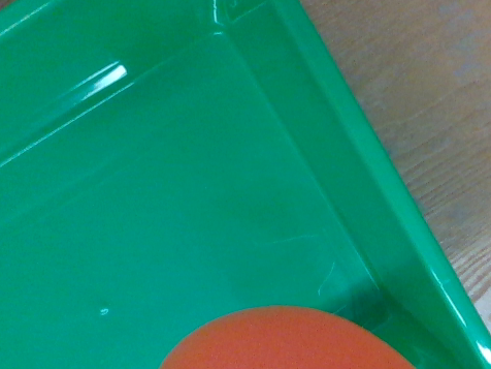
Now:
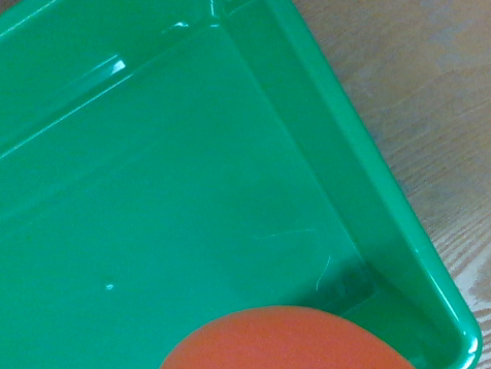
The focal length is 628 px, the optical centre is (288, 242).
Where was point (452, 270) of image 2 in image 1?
[471, 294]
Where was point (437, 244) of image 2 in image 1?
[456, 266]
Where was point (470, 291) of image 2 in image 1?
out of view
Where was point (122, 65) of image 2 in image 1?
[123, 72]
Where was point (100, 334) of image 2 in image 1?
[94, 360]
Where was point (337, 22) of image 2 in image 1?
[350, 29]
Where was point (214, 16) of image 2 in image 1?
[217, 23]
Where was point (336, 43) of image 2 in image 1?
[349, 52]
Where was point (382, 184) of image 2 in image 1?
[401, 208]
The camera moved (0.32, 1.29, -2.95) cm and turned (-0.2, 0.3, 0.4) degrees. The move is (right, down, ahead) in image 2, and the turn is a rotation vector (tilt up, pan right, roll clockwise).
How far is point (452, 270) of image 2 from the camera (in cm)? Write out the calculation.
Match in image 1: (471, 294)
Lens distortion: small
Without the rotation = (471, 294) rotated by (0.2, -0.3, -0.4) degrees = (468, 290)
Disparity in y = 290 − 270 = 20 px
Pixels from centre = 290 − 242 = 48 px
Depth = (focal length × move down − pixels from centre × move ahead) / disparity = (628 × 1.29 − 48 × (-2.95)) / 20 = (810.12 − (-141.6)) / 20 = 951.72 / 20 = 47.6 cm
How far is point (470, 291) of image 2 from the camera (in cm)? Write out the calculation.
Match in image 1: out of view, so can't triangulate
Estimated depth ≈ 47.8 cm
